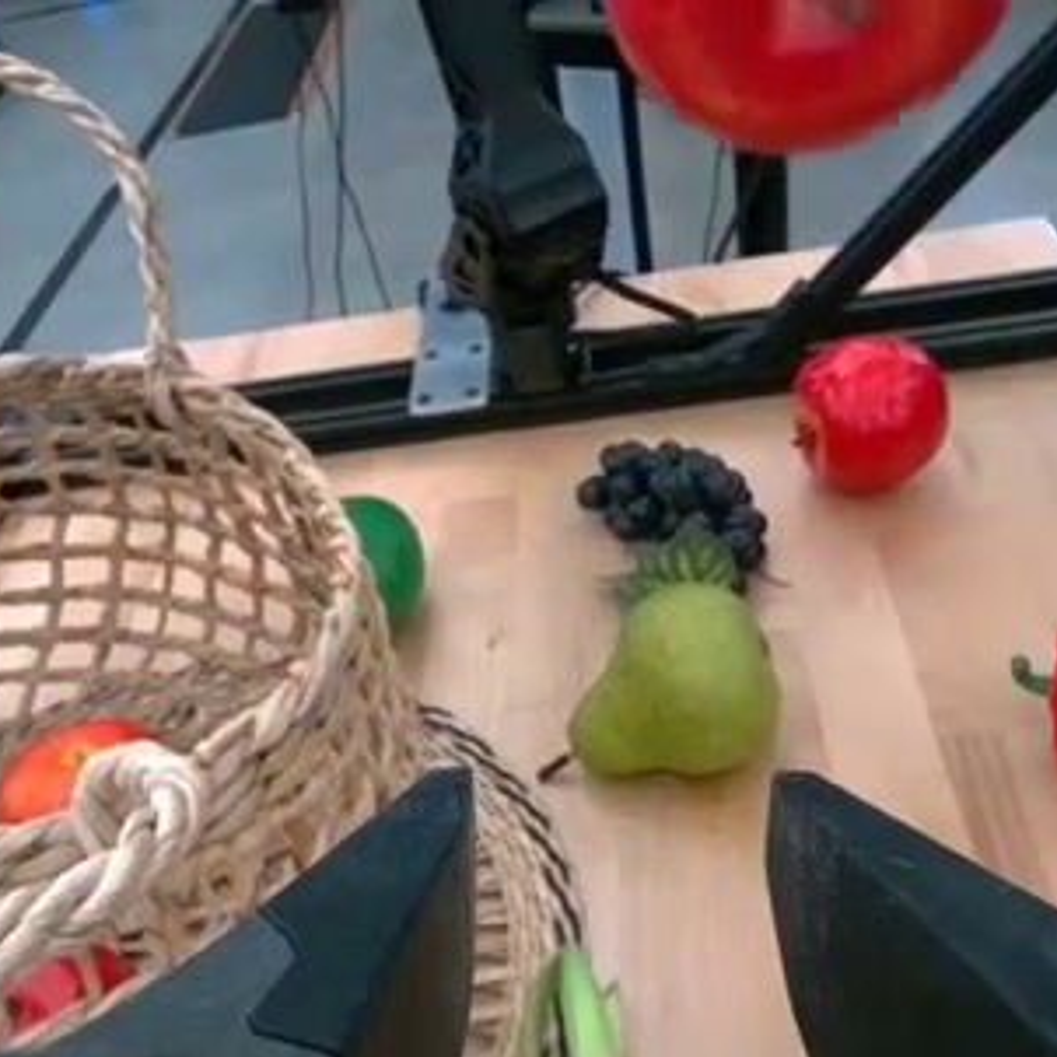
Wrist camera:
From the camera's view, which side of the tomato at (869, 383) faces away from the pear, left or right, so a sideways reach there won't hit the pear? right
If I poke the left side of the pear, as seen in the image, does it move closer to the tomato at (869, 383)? yes
